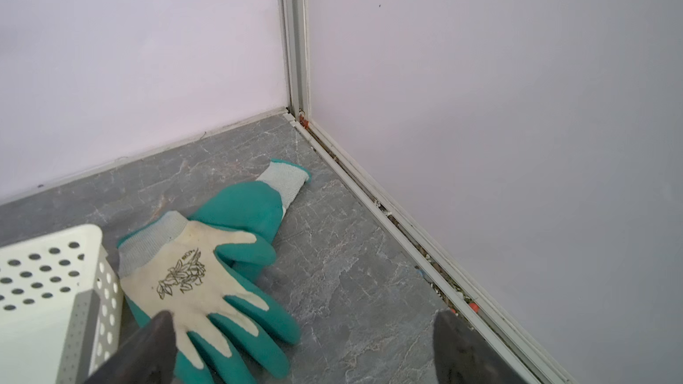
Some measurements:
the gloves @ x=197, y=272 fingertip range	21 cm.
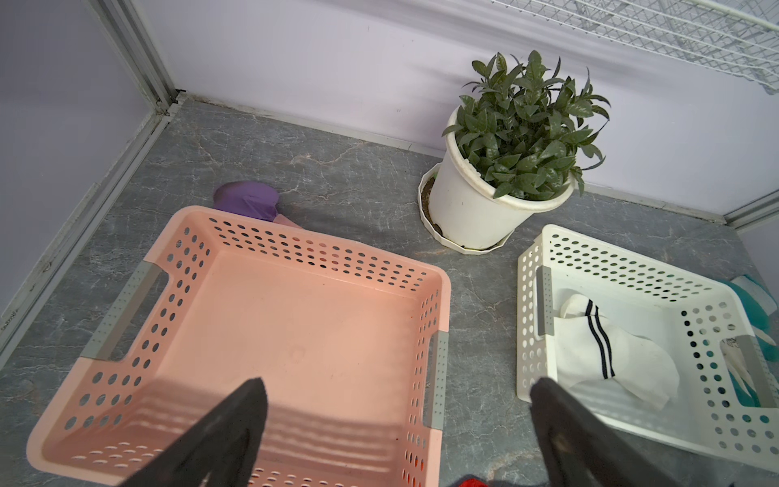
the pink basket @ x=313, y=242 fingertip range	24 cm.
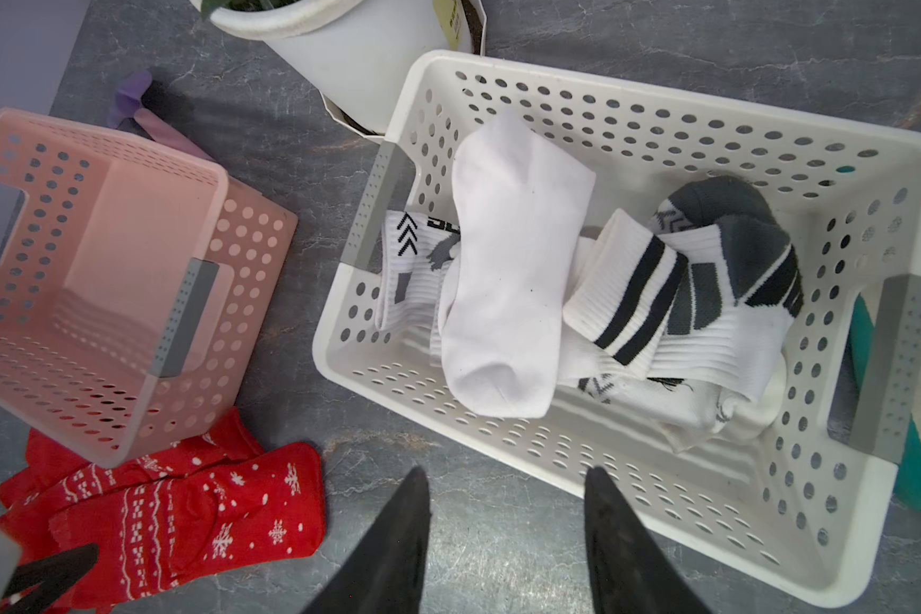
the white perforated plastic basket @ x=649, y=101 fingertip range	20 cm.
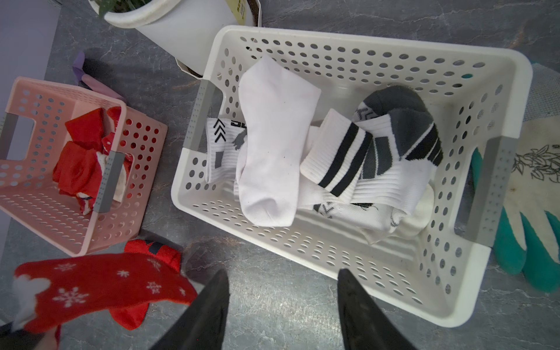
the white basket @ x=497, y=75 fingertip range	23 cm.
